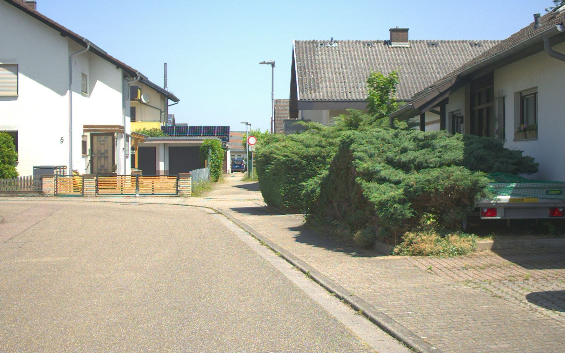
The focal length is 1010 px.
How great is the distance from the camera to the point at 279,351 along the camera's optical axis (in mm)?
8083

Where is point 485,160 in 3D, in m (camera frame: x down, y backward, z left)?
(-0.21, -17.85, -3.63)

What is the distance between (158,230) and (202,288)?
899cm

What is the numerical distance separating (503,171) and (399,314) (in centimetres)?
838

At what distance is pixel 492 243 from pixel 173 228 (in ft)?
27.5

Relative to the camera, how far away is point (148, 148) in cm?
5493

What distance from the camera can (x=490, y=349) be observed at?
807cm

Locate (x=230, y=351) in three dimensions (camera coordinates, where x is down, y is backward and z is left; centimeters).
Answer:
(143, -810, 40)

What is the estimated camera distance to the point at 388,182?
16556 millimetres

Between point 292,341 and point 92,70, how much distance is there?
38.9 metres

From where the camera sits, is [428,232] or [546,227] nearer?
[428,232]

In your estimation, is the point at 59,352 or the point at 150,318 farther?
the point at 150,318

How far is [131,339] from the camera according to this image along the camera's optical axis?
27.9ft

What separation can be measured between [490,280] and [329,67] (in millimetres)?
35085

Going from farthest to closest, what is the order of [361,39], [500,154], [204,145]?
[204,145] > [361,39] > [500,154]

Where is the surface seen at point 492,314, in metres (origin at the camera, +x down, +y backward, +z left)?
(1.35, -9.68, -2.03)

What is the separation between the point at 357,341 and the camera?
8688mm

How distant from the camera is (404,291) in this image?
11469mm

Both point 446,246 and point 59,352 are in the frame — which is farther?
point 446,246

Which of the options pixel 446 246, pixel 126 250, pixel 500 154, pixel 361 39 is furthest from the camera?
pixel 361 39

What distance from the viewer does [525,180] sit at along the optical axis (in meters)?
16.5

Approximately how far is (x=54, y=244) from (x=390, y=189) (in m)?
6.20

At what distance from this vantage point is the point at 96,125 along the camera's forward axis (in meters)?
45.9
